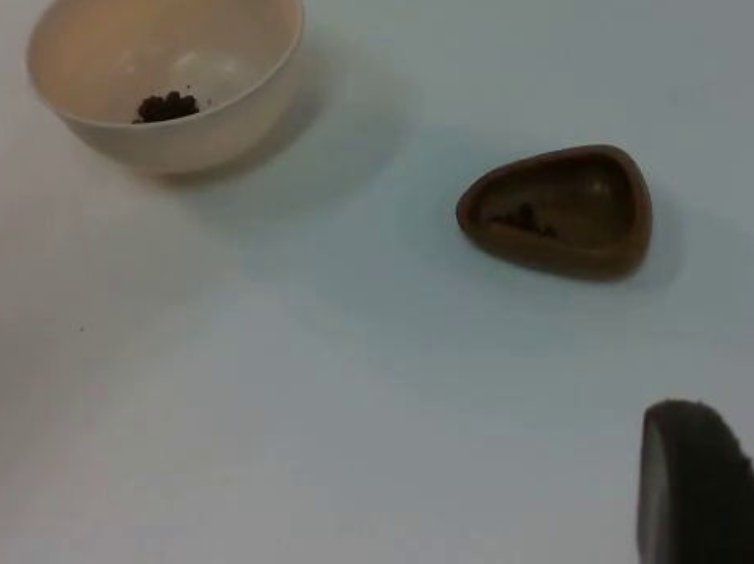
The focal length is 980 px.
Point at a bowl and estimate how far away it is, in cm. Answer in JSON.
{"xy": [201, 23], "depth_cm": 58.4}
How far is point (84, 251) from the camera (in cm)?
51.0
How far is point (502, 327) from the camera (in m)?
0.46
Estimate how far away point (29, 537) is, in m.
0.41
